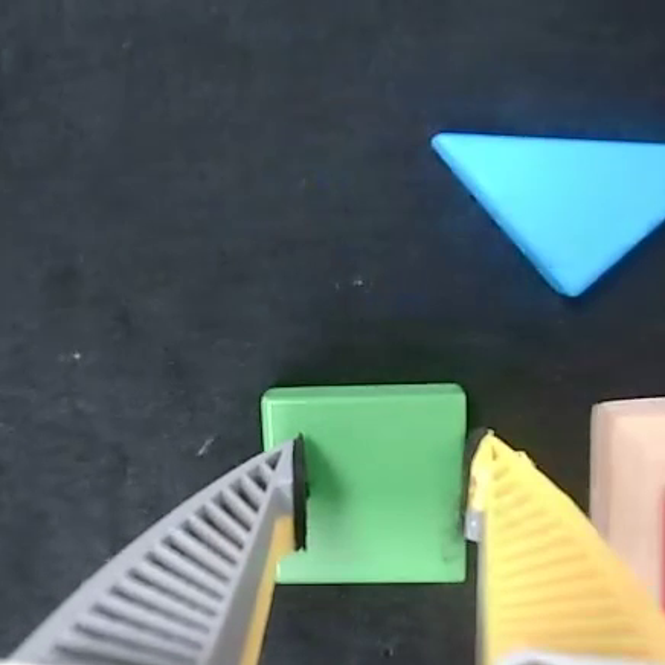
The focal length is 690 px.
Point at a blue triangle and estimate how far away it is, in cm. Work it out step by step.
Pixel: (583, 189)
Endpoints: (579, 295), (586, 140)
Span in the image = √((586 − 579)² + (295 − 140)²) = 155 px
Physical span ≈ 2.4 cm
Distance from the camera = focal length × physical span / span in the image = 690 × 2.4 / 155 = 10.7 cm
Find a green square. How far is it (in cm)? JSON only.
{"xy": [377, 435], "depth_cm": 11.6}
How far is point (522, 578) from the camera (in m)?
0.092
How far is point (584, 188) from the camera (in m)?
0.107
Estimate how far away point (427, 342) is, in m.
0.120
